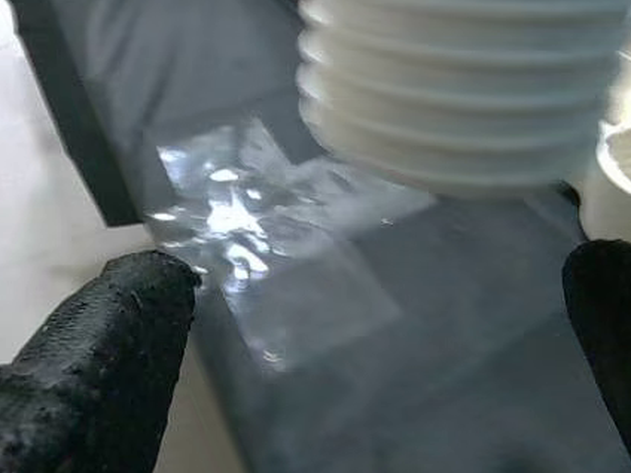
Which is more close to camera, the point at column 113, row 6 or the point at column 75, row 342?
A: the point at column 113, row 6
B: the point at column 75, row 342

B

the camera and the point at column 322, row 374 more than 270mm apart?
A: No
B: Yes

A

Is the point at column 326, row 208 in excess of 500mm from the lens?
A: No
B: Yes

A

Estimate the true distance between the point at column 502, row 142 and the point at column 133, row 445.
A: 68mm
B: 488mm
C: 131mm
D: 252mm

A

